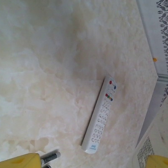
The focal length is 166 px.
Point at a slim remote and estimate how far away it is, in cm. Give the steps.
Position in the image: (99, 115)
Endpoints: (87, 153), (112, 78)
Span in pixels = √((112 - 87)² + (153 - 78)²) = 79 px
Real span ≈ 18.3 cm
Distance from the camera = focal length × real span / span in pixels = 166 × 18.3 / 79 = 38.5 cm
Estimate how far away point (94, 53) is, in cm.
34.2
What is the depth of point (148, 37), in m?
0.64
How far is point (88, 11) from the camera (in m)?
0.30
